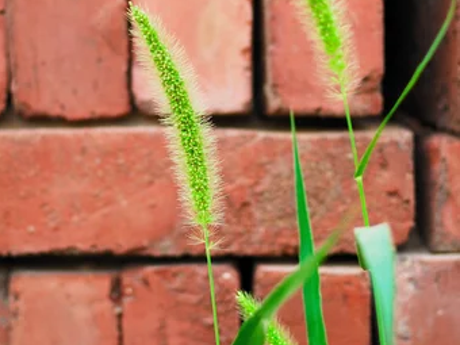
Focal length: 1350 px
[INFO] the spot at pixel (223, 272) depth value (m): 0.63
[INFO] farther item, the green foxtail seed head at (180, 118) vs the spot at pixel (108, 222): spot at pixel (108, 222)
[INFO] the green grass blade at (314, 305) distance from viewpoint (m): 0.47
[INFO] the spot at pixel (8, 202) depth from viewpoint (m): 0.64
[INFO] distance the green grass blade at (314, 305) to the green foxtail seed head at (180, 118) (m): 0.08
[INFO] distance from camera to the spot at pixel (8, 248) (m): 0.64
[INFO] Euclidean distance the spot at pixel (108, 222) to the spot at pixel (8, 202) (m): 0.05
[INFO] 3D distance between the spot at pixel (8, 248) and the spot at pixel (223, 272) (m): 0.10
